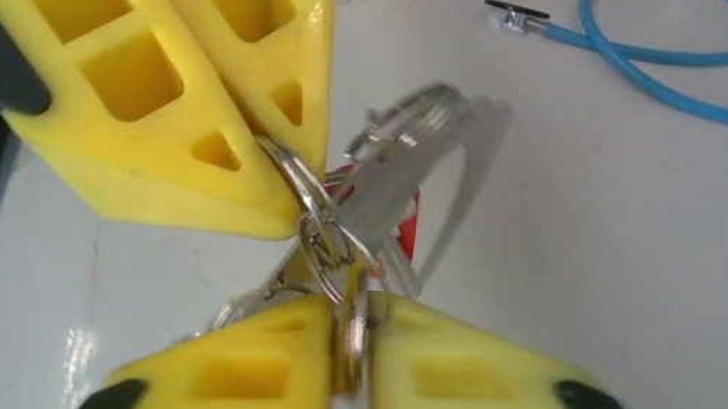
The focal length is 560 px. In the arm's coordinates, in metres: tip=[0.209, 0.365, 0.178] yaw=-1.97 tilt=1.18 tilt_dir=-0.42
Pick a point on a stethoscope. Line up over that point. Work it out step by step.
Stethoscope: pixel (523, 20)
Going straight down, the gripper lands at: (352, 321)
Error right in the picture ≈ 0.126 m
Error up in the picture ≈ 0.271 m
Picture right, in the arm's axes = (cos(yaw), sin(yaw)) = (cos(-1.97), sin(-1.97)) = (-0.389, -0.921)
Picture up, in the arm's axes = (-sin(yaw), cos(yaw)) = (0.921, -0.389)
Move = error right * picture right + error up * picture up = 0.126 * (-0.389, -0.921) + 0.271 * (0.921, -0.389) = (0.201, -0.221) m
Target = tip + move = (0.209, 0.365) + (0.201, -0.221) = (0.410, 0.144) m
Distance to move = sqrt(0.201^2 + (-0.221)^2) = 0.299 m
Lined up already (within 0.02 m)? 0.299 >= 0.02, so no
